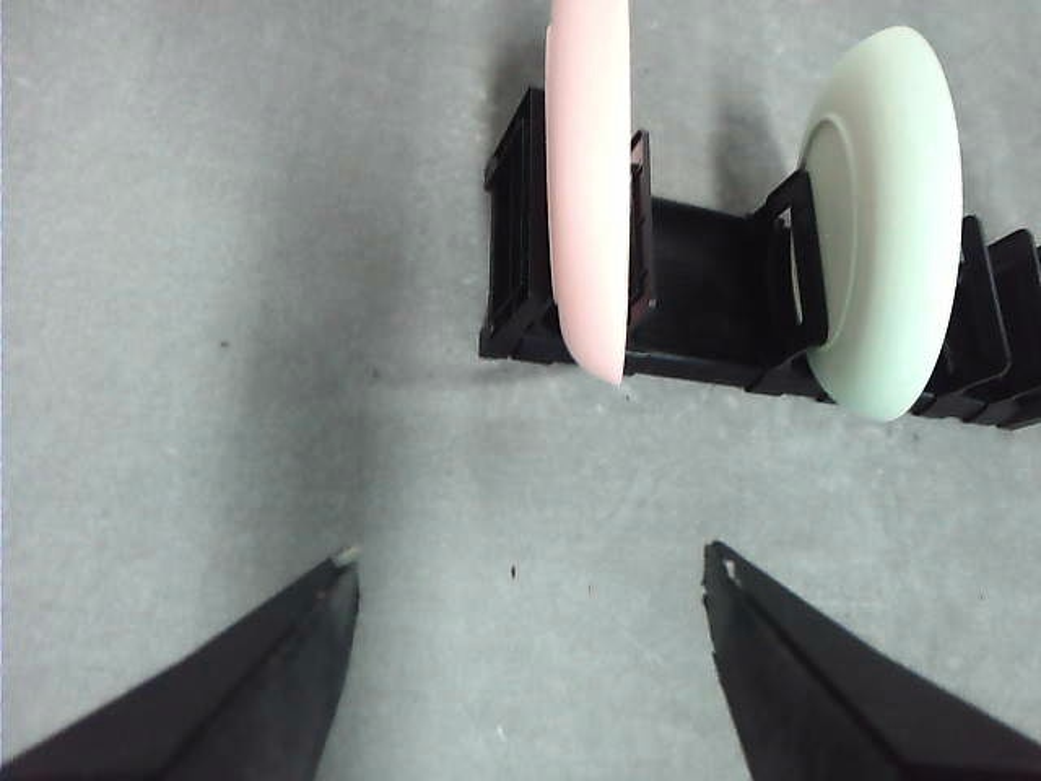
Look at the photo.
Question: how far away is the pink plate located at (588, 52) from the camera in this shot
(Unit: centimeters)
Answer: 25.5

